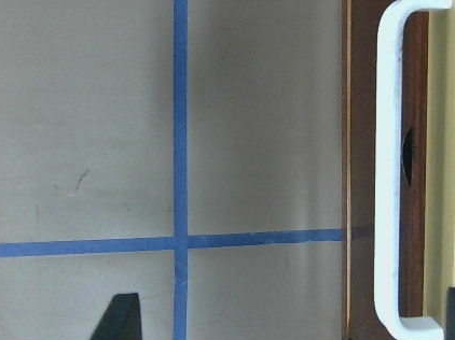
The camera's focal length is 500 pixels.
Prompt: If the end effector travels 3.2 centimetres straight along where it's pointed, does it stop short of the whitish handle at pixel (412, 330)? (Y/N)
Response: Y

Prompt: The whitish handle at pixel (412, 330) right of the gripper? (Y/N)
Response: Y

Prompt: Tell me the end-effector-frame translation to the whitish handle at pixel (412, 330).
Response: 6.5 centimetres right, then 5.3 centimetres down, then 7.7 centimetres forward

